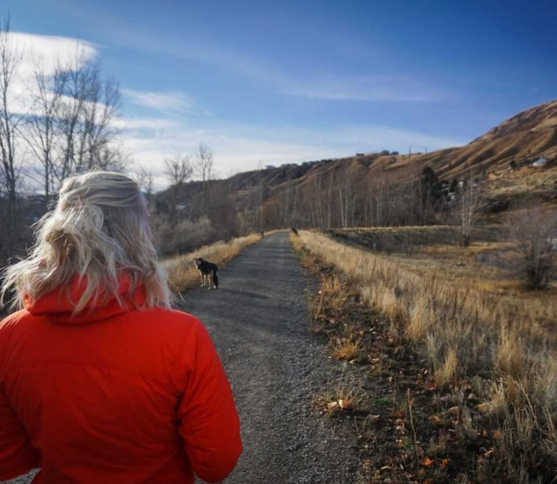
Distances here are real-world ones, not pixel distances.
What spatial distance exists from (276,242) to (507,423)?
25.5 metres

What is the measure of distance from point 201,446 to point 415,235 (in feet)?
147

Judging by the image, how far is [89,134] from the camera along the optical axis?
1777 cm

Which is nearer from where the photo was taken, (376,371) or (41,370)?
(41,370)

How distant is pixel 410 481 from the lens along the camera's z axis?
258 centimetres

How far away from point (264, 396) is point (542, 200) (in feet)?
197

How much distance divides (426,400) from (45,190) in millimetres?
17617

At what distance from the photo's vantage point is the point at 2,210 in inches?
577

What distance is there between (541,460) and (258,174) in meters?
72.6

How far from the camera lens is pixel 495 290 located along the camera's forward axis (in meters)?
17.9

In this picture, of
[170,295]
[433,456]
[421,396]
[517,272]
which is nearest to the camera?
[170,295]

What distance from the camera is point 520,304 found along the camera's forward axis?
1359 centimetres

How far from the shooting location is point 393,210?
203 ft

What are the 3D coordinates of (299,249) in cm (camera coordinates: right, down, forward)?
(131, 48, 2100)

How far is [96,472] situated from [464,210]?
143 ft

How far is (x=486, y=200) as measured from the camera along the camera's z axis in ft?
178

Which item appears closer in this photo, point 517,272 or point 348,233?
point 517,272

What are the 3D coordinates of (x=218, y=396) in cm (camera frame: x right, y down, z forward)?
(-25, 66, 140)

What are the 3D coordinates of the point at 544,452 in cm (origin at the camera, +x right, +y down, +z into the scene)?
(218, 173, 271)

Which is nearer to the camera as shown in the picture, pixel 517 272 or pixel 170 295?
pixel 170 295

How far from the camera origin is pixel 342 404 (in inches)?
142

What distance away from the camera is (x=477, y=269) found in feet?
77.7

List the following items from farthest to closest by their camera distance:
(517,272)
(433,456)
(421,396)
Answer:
1. (517,272)
2. (421,396)
3. (433,456)
